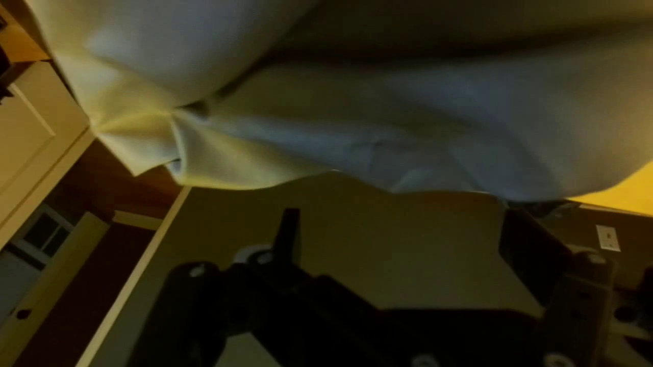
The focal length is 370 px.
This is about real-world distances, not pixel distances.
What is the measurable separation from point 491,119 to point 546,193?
0.034 meters

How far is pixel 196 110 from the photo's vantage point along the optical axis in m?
0.169

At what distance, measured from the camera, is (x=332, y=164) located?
0.158m

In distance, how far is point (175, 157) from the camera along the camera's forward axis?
180 mm

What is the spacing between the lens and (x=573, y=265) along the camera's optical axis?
11.3cm

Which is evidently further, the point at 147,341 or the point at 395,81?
the point at 395,81

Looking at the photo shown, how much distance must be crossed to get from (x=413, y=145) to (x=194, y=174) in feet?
0.335

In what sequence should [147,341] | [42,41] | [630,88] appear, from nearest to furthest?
[147,341] < [630,88] < [42,41]

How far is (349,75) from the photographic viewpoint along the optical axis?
5.42 inches

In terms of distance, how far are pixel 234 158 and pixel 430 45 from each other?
100 millimetres

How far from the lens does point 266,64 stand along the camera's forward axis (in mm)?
147

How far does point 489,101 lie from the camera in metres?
0.122

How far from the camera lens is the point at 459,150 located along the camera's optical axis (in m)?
0.138

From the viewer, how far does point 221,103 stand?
6.38 inches

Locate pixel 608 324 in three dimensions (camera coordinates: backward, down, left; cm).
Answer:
(-8.3, 3.1, -6.2)

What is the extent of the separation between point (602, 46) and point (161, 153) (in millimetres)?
178

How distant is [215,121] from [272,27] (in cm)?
6.7

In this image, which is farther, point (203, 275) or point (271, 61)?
point (271, 61)

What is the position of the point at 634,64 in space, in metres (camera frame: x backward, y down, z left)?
(-0.112, -0.036, -0.091)

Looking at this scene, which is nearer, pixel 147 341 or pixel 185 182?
pixel 147 341

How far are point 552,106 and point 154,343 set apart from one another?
130mm

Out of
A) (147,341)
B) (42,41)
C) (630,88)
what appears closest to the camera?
(147,341)

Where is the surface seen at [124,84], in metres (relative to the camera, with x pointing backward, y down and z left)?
(-0.158, -0.042, 0.086)
